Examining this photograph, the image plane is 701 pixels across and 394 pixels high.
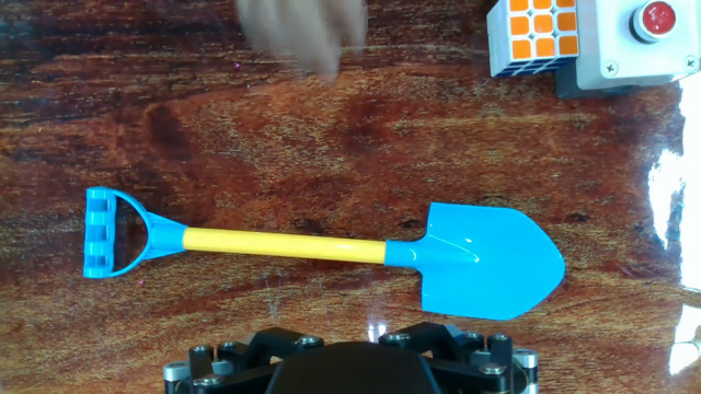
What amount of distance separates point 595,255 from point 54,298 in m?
0.489

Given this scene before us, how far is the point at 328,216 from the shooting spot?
0.447 metres

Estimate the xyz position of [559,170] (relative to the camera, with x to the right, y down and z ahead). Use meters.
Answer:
(0.185, -0.031, 0.449)

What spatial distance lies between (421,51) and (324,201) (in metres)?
0.160

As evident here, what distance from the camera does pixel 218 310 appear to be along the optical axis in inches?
17.57

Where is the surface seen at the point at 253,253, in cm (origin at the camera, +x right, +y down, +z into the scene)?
(-8.8, 4.3, 42.8)

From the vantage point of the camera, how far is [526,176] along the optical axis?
449 mm

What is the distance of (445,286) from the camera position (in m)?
0.435

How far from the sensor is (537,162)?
44.9 cm

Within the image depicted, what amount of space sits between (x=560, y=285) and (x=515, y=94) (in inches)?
6.98

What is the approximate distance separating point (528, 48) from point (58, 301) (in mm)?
457

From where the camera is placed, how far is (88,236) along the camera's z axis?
0.424 m

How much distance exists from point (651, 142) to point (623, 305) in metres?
0.150

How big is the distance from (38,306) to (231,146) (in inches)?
8.86

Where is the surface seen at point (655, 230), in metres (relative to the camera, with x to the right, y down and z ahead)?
(0.273, 0.024, 0.451)

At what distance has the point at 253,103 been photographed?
1.455 ft

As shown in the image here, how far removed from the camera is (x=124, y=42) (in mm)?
440

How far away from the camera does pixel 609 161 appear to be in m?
0.450
